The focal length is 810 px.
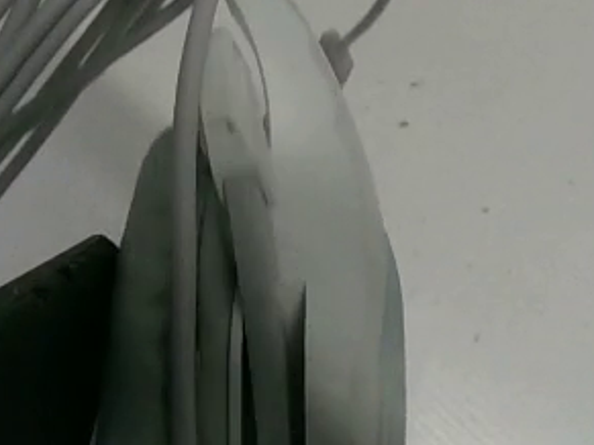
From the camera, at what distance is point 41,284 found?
12.1 centimetres

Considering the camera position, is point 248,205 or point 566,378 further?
point 566,378

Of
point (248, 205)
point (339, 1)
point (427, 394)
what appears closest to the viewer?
point (248, 205)

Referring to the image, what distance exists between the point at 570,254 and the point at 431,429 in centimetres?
12.8

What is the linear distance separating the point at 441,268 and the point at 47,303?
1.182 ft

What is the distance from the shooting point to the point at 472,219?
0.465m

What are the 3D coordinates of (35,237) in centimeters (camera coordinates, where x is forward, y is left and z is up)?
(46.2, 14.3, -0.7)

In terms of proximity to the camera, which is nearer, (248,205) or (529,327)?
(248,205)

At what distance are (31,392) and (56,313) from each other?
0.012 metres

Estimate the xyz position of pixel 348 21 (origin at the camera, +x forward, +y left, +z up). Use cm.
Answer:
(49.1, -3.2, 12.6)

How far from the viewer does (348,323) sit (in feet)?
0.429

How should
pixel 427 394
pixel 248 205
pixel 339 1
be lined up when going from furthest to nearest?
pixel 339 1 > pixel 427 394 > pixel 248 205

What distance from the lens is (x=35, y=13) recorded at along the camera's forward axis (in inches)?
6.07

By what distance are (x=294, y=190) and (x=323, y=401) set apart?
0.033 meters

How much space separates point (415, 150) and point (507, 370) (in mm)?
136

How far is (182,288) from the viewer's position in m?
0.126

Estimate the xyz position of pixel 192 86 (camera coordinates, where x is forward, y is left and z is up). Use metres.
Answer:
(0.127, 0.016, 0.022)

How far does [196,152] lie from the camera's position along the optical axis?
128 millimetres

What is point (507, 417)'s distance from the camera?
1.451ft

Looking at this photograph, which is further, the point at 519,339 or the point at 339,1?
the point at 339,1

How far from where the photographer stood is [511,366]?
448 mm

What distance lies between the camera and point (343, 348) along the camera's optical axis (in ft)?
0.428

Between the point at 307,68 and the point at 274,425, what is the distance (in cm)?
5.7
